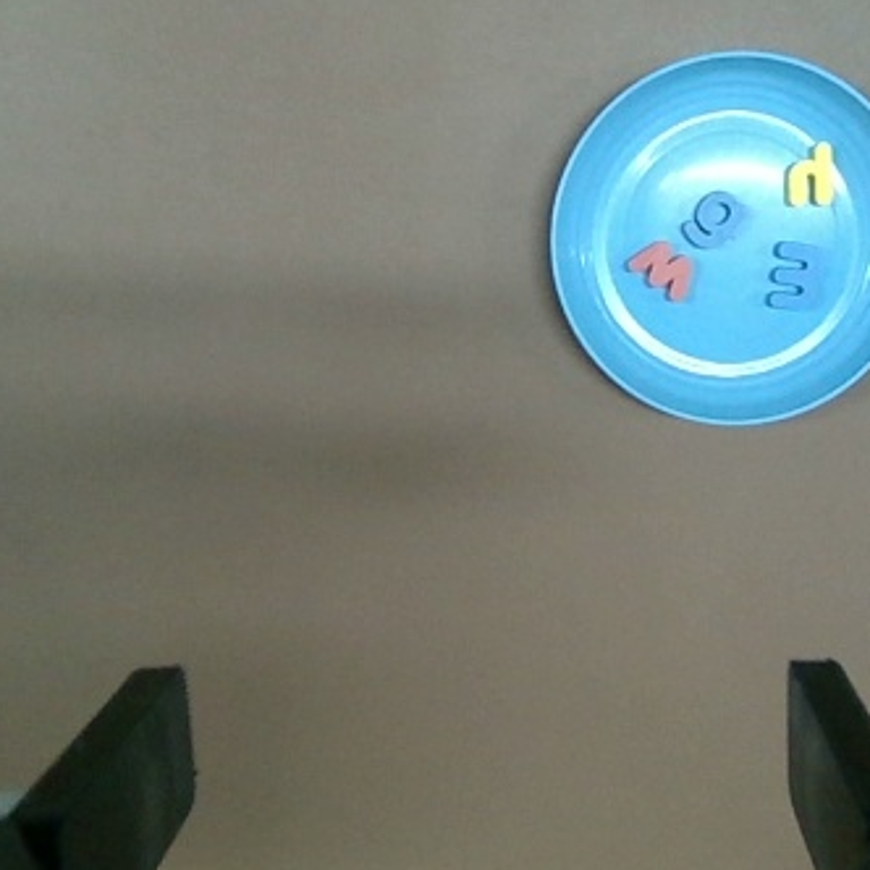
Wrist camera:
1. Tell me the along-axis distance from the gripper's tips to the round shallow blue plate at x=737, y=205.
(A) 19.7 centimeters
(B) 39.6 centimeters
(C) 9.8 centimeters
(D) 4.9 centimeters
B
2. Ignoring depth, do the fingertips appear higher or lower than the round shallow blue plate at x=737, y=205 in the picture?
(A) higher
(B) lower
B
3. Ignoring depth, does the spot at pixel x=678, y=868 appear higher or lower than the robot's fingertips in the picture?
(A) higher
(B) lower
B
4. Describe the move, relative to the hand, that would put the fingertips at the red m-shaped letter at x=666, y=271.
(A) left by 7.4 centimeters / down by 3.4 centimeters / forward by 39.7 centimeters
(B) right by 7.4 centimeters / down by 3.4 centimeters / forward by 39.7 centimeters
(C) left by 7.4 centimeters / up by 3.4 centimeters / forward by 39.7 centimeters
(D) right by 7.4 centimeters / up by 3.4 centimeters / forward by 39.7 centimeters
D
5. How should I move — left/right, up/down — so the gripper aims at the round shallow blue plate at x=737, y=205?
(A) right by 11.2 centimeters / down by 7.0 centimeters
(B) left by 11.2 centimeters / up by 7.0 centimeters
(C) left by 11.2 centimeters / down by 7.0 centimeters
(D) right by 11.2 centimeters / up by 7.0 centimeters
D
